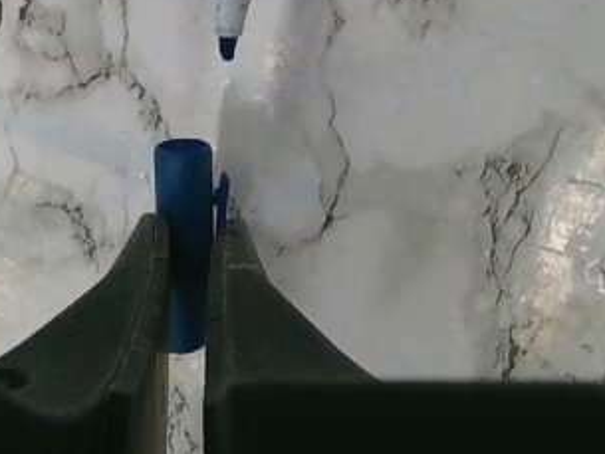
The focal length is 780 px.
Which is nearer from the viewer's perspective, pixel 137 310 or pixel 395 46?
pixel 137 310

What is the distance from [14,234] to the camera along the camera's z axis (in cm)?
18.8

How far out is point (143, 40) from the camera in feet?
0.560

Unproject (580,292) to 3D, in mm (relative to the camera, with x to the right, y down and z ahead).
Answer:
(60, 14, 176)

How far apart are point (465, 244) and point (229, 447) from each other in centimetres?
14.8

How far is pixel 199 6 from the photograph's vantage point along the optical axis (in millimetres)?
168

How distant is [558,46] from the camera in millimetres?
162

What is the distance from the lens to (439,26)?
16.3 cm

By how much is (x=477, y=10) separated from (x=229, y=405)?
14.4 centimetres

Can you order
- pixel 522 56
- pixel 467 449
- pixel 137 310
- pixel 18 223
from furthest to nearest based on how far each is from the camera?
1. pixel 18 223
2. pixel 522 56
3. pixel 137 310
4. pixel 467 449

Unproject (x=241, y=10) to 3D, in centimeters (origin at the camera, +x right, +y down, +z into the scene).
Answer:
(-1.0, -3.5, 12.1)

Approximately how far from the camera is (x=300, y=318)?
9.6cm

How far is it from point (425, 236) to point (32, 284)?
0.315 feet

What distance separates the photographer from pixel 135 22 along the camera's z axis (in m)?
0.170

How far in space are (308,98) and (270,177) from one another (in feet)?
0.066

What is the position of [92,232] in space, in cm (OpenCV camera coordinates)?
(-5.1, 0.1, 18.5)

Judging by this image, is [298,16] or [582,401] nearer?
[582,401]

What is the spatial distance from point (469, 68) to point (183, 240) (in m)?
0.075

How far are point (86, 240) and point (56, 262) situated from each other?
0.010m

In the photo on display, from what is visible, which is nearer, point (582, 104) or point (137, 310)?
point (137, 310)

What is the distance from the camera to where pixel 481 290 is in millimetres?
178

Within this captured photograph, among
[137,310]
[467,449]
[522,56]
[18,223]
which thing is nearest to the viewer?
[467,449]

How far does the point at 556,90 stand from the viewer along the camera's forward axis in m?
0.164
